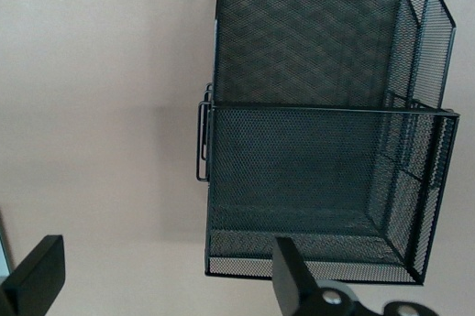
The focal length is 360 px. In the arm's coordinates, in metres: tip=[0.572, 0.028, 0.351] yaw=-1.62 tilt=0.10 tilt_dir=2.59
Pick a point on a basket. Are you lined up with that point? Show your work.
Basket: at (326, 134)
Spot straight below the gripper: (197, 108)
Error right in the image ≈ 0.185 m
Error up in the image ≈ -0.038 m
Image right, in the arm's axes = (cos(yaw), sin(yaw)) = (cos(-1.62), sin(-1.62)) = (-0.049, -0.999)
Image up, in the arm's axes = (-sin(yaw), cos(yaw)) = (0.999, -0.049)
Move = error right · image right + error up · image up = 0.185 · (-0.049, -0.999) + (-0.038) · (0.999, -0.049) = (-0.047, -0.183) m
New position = tip + move = (0.572, 0.028) + (-0.047, -0.183) = (0.525, -0.155) m
Length of the move = √((-0.047)² + (-0.183)²) = 0.189 m
Lined up (within 0.02 m)? 0.189 ≥ 0.02, so no
